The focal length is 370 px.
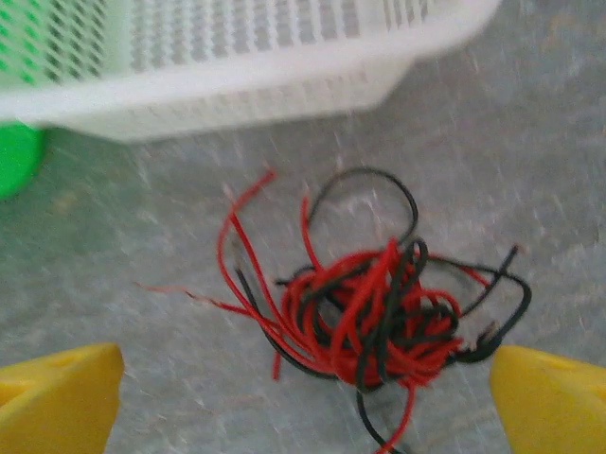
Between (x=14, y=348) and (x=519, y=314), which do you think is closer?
(x=519, y=314)

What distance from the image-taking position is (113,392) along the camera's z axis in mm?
89

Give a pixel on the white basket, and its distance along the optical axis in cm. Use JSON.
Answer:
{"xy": [237, 84], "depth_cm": 14.3}

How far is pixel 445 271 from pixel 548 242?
2.45 inches

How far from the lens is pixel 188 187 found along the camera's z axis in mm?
251

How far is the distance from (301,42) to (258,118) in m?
0.068

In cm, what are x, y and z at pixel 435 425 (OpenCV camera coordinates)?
(7.0, 11.0, 20.0)

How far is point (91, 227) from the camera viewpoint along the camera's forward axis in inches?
9.97

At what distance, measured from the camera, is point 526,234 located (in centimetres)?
21.7

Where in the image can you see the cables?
(368,306)

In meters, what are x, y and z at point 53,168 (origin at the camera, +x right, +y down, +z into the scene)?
(-0.185, -0.040, 0.268)

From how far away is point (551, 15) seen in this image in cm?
24.8

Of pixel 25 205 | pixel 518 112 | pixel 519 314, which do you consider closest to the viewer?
pixel 519 314

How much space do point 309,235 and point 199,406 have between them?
12.1cm

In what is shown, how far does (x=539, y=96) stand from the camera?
0.774ft

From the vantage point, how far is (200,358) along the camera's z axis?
0.735 ft

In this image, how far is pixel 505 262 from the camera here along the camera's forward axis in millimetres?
214

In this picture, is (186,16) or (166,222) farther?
(186,16)

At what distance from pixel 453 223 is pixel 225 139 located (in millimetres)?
159
